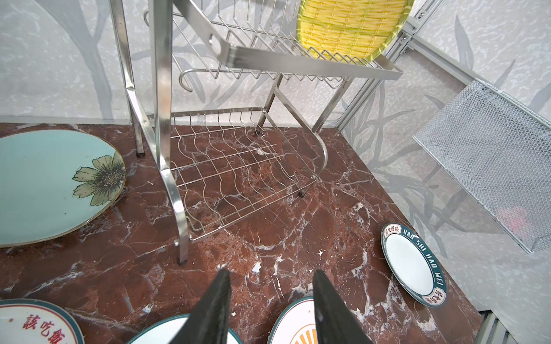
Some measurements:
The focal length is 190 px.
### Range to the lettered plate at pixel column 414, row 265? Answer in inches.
20.8 inches

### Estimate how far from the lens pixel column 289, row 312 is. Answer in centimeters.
32.6 centimeters

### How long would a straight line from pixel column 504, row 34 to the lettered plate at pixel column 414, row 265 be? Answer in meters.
0.600 meters

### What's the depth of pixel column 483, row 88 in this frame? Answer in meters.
0.488 meters

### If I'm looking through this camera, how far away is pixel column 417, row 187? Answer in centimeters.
67.3 centimeters

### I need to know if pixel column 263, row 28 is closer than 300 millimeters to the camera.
no

